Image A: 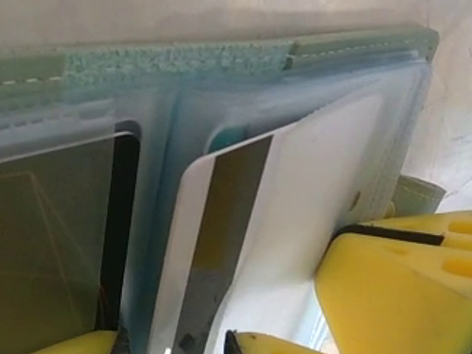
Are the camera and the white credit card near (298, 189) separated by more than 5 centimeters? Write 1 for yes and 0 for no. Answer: 1
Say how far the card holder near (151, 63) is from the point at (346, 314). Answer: about 7.0 centimeters
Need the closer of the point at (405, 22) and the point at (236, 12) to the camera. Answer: the point at (236, 12)
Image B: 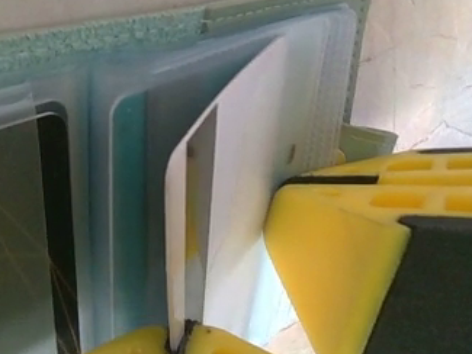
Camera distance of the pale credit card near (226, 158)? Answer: about 10.6 centimeters
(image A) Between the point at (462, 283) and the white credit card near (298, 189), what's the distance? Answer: about 3.2 centimeters
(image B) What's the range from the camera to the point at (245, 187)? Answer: about 11.8 centimeters
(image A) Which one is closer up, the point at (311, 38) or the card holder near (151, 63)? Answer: the card holder near (151, 63)
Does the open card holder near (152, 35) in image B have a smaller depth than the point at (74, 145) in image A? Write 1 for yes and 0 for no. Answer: 0
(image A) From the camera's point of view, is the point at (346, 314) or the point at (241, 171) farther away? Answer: the point at (346, 314)
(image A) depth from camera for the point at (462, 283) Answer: about 10.3 centimeters
